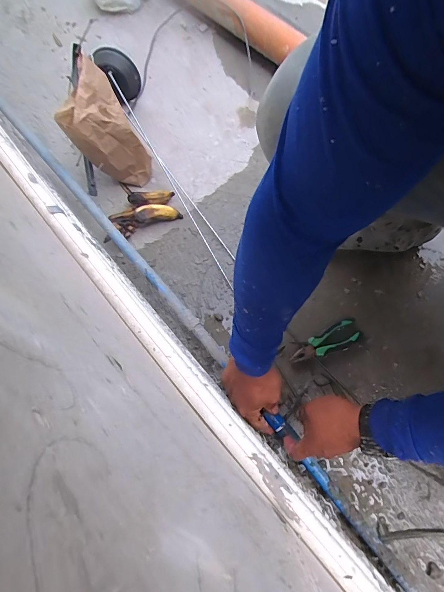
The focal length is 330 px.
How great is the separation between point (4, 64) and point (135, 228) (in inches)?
20.17

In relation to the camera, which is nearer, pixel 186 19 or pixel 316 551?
pixel 316 551

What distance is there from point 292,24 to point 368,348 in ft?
2.959

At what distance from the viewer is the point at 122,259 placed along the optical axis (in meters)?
0.724

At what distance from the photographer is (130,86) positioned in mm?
785

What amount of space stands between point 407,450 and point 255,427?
246 millimetres

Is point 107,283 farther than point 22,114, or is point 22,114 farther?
point 22,114

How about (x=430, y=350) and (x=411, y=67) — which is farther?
(x=430, y=350)

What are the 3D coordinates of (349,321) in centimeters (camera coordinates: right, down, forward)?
(25.5, 5.2, 63.9)

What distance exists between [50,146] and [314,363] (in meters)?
0.760

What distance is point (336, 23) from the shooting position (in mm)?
192

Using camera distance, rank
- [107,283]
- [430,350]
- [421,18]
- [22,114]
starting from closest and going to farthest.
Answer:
[421,18], [107,283], [430,350], [22,114]

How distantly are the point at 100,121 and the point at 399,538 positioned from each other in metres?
0.865

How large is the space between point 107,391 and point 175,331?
1.664ft

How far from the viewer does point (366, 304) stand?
2.179 ft

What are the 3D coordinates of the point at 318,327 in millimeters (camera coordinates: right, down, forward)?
(196, 63, 654)

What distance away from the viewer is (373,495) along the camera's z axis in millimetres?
554

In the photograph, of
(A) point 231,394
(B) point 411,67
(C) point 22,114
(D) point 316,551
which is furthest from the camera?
(C) point 22,114

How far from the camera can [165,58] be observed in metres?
0.883

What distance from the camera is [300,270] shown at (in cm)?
34.8

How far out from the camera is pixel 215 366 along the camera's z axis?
652 mm

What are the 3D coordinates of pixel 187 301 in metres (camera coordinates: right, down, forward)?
(-0.070, 0.012, 0.689)

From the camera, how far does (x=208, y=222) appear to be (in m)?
0.746
